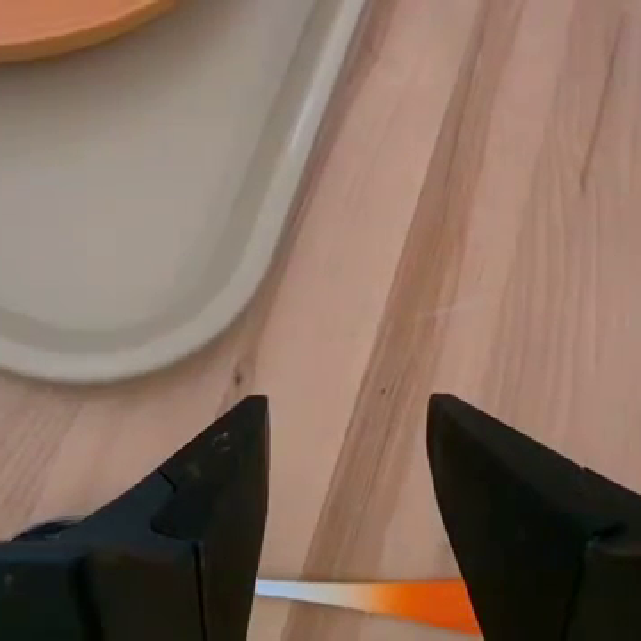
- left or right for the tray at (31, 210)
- I'd say left.
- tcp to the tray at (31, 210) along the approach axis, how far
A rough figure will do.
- About 12 cm, forward only.
